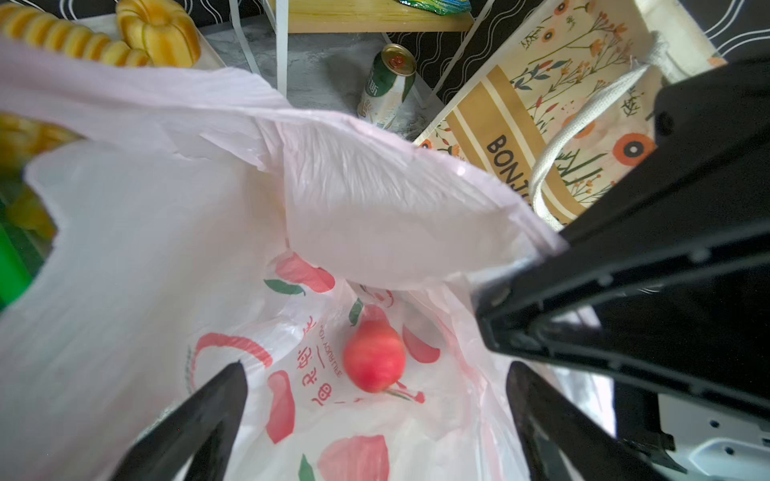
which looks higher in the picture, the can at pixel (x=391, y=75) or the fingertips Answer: the can at pixel (x=391, y=75)
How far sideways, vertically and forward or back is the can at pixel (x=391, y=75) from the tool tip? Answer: right by 0.9 in, up by 3.7 in, forward by 14.1 in
